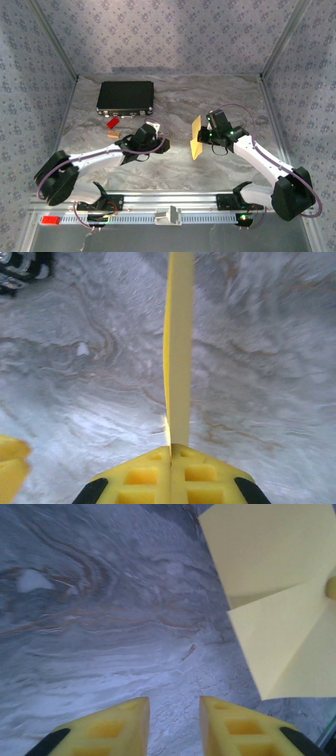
Prompt: how much left or right till im lined up with the paper @ [273, 583]
Response: Maybe 8.7 cm right.

Prompt: In the image seen by the wrist camera, must the arm shift upward or downward to aim at the paper @ [273, 583]?
Response: The gripper should go up.

Prompt: what depth is the paper @ [273, 583] at
Response: That's 17.8 cm.

